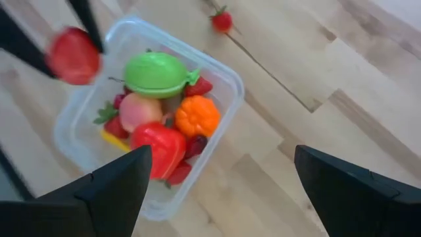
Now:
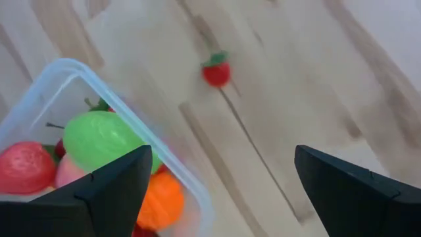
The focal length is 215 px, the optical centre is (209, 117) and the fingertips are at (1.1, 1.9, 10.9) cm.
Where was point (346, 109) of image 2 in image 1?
[318, 22]
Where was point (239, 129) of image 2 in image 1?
[249, 59]
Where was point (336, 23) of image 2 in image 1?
out of view
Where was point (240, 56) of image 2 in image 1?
[236, 8]
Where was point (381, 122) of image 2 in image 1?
[346, 23]
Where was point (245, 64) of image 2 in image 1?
[241, 12]
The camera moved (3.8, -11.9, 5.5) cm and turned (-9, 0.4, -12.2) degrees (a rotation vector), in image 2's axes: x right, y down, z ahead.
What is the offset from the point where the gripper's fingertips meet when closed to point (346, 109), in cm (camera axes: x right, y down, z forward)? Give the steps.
Same point in image 1: (318, 22)
Lens distortion: small
With the camera's turn undone = (318, 22) rotated by (9, -0.4, 12.2) degrees = (347, 7)
Disparity in y = 7 - 109 = -102 px
Pixels from centre = 7 - 117 = -110 px
Depth = (focal length · move down - pixels from centre · move ahead) / disparity = (215 · (-11.9) - (-110) · 5.5) / (-102) = (-2558.5 - (-605)) / (-102) = -1953.5 / (-102) = 19.2 cm
Right of the camera ≈ 12.4 cm
Down from the camera ≈ -0.7 cm
From the fingertips = (right, down, depth) - fingertips = (12.4, -0.7, 19.2) - (1.1, 1.9, 10.9) = (11.3, -2.6, 8.3) cm
Between the fingers? no
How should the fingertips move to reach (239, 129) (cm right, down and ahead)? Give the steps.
Same point in image 1: (249, 59)
Lens distortion: small
With the camera's turn undone = (249, 59) rotated by (9, -0.4, 12.2) degrees = (265, 32)
Disparity in y = 32 - 129 = -97 px
Pixels from centre = 32 - 117 = -85 px
Depth = (focal length · move down - pixels from centre · move ahead) / disparity = (215 · (-11.9) - (-85) · 5.5) / (-97) = (-2558.5 - (-467.5)) / (-97) = -2091 / (-97) = 21.6 cm
Right of the camera = (x - centre x) · depth / focal length = (239 - 209) · 21.6 / 215 = 3.0 cm
Down from the camera = (y - centre y) · depth / focal length = (129 - 117) · 21.6 / 215 = 1.2 cm
From the fingertips = (right, down, depth) - fingertips = (3.0, 1.2, 21.6) - (1.1, 1.9, 10.9) = (1.9, -0.7, 10.7) cm
Between the fingers? no
